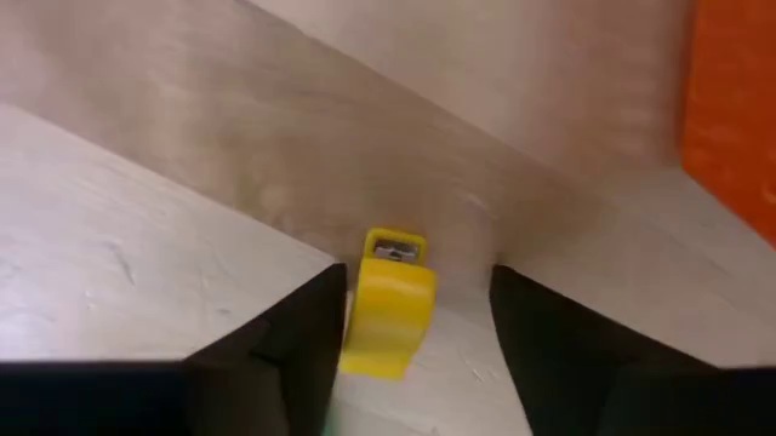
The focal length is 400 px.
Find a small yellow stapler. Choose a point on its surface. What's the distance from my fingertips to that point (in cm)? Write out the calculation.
Where the fingertips would meet: pixel (424, 285), depth ~ 10.9 cm
Small yellow stapler: pixel (388, 300), depth ~ 8.8 cm
Forward = object depth - fingertip depth = 8.8 - 10.9 = -2.1 cm
Right of the fingertips ~ -1.0 cm
Down from the fingertips ~ 0.0 cm
Straight-line distance = sqrt(forward**2 + right**2 + down**2) = sqrt((-2.1)**2 + (-1.0)**2 + 0.0**2) = 2.3 cm
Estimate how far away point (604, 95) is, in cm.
8.7
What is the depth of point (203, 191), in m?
0.097
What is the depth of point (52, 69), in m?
0.087
